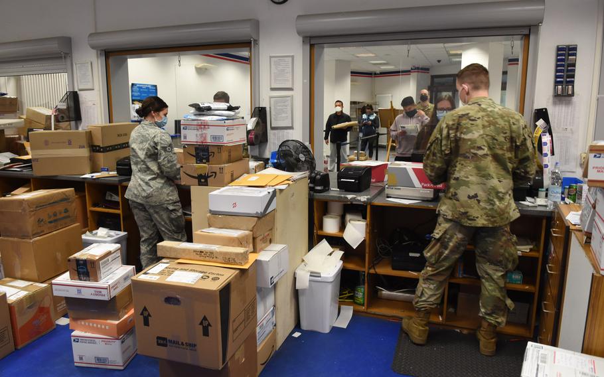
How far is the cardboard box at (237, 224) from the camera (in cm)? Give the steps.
Opposite edges: (208, 226), (275, 224)
Real size ~ 37.7 cm
Size in the image = sqrt((275 - 208)**2 + (226 - 224)**2) = 67 px
Focal length ~ 430 px
Depth = focal length * real size / size in the image = 430 * 37.7 / 67 = 242.0 cm
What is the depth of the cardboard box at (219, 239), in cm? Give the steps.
Opposite edges: (193, 233), (253, 242)
Real size ~ 32.3 cm
Size in the image = sqrt((253 - 193)**2 + (242 - 233)**2) = 61 px
Depth = focal length * real size / size in the image = 430 * 32.3 / 61 = 227.7 cm
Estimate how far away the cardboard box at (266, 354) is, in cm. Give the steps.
Opposite edges: (275, 328), (258, 375)
Real size ~ 29.4 cm
Size in the image = sqrt((275 - 258)**2 + (375 - 328)**2) = 50 px
Depth = focal length * real size / size in the image = 430 * 29.4 / 50 = 252.8 cm
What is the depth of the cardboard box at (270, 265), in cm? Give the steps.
Opposite edges: (270, 244), (270, 287)
Real size ~ 24.0 cm
Size in the image = 287 - 244 = 43 px
Depth = focal length * real size / size in the image = 430 * 24.0 / 43 = 240.0 cm
